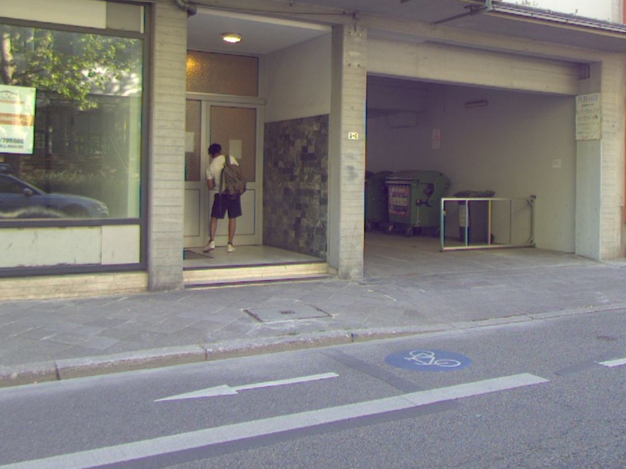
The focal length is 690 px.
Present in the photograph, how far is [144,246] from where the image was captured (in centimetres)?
832

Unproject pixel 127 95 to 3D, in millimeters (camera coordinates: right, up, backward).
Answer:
(-2319, 1676, -8654)

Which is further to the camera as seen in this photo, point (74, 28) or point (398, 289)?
point (398, 289)

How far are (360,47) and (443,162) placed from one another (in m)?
6.86

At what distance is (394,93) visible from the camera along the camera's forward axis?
1589cm

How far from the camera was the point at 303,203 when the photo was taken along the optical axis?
33.3ft

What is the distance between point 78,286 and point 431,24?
5.97 metres

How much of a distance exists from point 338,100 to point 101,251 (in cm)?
359

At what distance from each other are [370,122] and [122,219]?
36.6 ft

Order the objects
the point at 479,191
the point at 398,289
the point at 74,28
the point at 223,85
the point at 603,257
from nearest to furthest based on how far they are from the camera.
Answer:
the point at 74,28 < the point at 398,289 < the point at 223,85 < the point at 603,257 < the point at 479,191

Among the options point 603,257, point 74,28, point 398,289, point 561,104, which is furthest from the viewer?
point 561,104

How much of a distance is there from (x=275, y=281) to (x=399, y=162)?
9.13 metres

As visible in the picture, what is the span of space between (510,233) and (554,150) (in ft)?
6.46

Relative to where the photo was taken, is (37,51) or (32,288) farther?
(37,51)

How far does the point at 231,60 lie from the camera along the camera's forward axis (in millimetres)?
11446

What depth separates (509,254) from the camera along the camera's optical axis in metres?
11.4

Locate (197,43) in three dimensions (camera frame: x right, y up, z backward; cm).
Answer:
(-183, 292, -1083)

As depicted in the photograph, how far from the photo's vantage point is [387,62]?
33.8ft

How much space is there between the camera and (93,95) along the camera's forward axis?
10.7m

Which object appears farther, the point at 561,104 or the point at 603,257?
the point at 561,104

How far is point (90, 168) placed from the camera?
11025mm

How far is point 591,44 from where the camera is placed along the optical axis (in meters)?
11.6

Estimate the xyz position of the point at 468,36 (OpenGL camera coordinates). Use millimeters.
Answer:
(2396, 2911, -10295)
